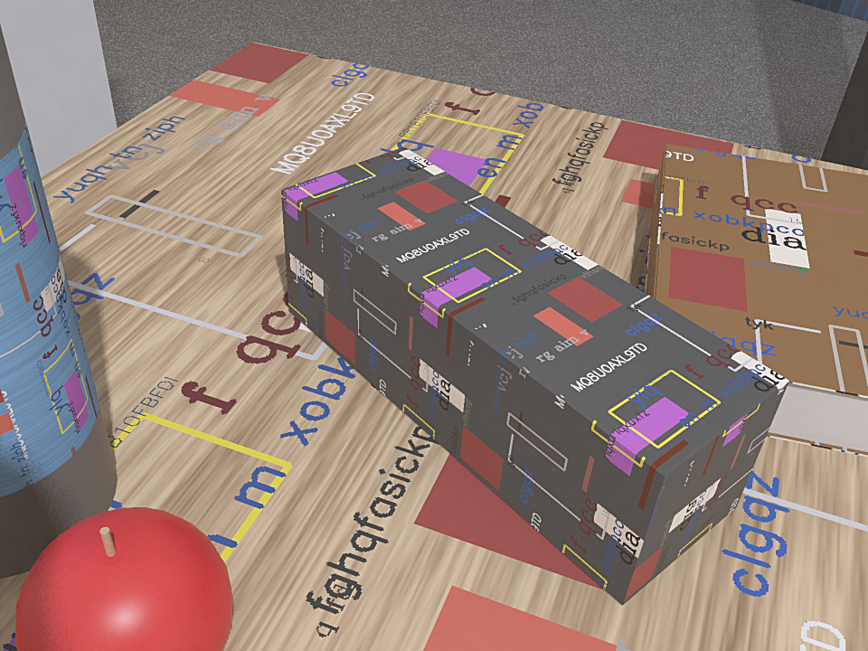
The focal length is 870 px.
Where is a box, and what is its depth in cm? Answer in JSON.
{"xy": [529, 363], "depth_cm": 30.2}
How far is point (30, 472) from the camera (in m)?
0.284
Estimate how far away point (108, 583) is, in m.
0.241
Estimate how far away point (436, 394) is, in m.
0.351
